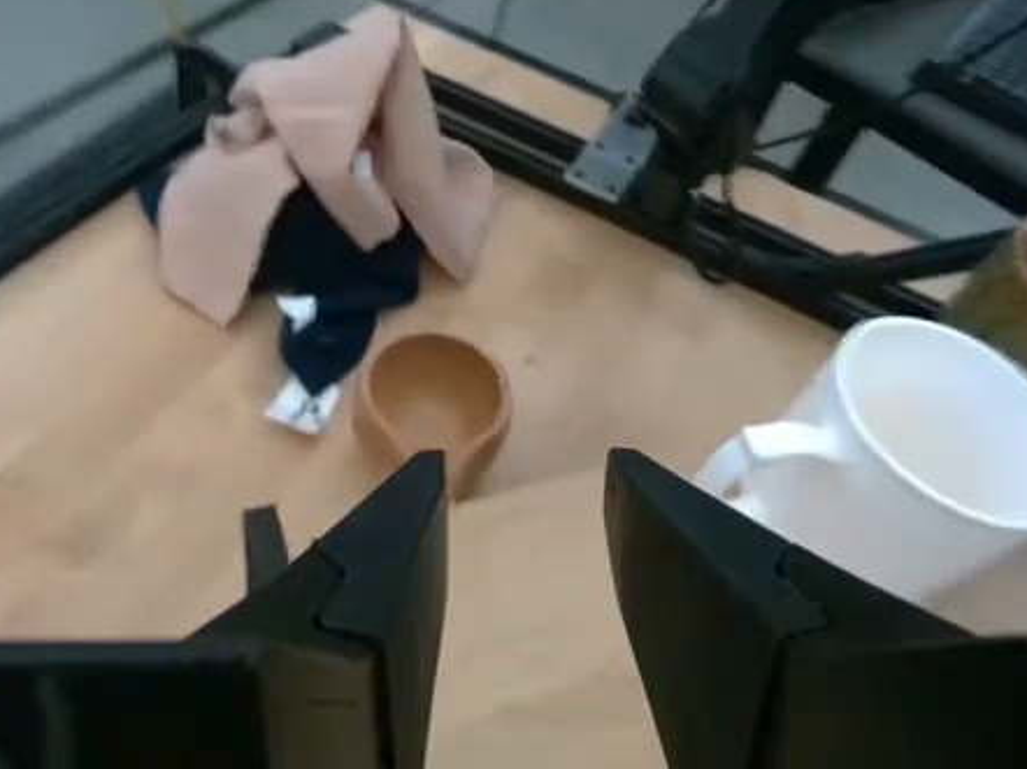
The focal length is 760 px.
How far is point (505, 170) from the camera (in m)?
0.685
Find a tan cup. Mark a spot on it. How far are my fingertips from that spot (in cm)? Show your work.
Where the fingertips would meet: at (531, 489), depth ≈ 11.0 cm
Tan cup: at (435, 400), depth ≈ 48.0 cm
Ahead = object depth − fingertip depth = 48.0 − 11.0 = 37.0 cm
Right of the fingertips ≈ -2.7 cm
Down from the fingertips ≈ 0.8 cm
Total distance = √(ahead² + right² + down²) = √(37.0² + (-2.7)² + 0.8²) = 37.1 cm
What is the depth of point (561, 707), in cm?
25.7
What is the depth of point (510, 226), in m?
0.640
